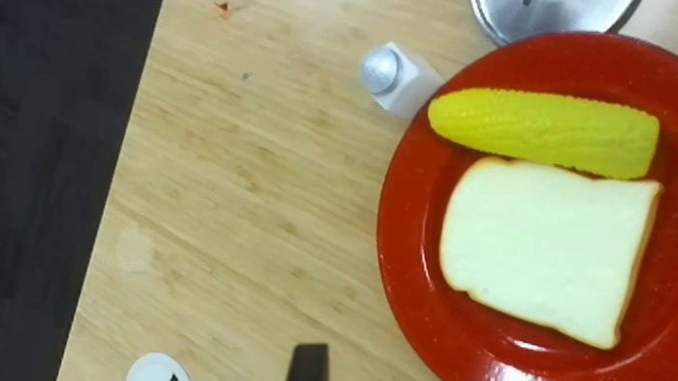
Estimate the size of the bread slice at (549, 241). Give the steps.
True size ≈ 13.4 cm
Endpoints: (446, 211), (637, 267)
Apparent size = sqrt((637 - 446)^2 + (267 - 211)^2) = 199 px
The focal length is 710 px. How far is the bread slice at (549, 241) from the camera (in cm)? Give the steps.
Depth = focal length * true size / apparent size = 710 * 13.4 / 199 = 47.8 cm
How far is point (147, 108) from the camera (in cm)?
66.9
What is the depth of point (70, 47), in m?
1.93
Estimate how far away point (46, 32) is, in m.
1.98
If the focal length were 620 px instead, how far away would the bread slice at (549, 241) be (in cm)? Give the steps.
Depth = focal length * true size / apparent size = 620 * 13.4 / 199 = 41.7 cm
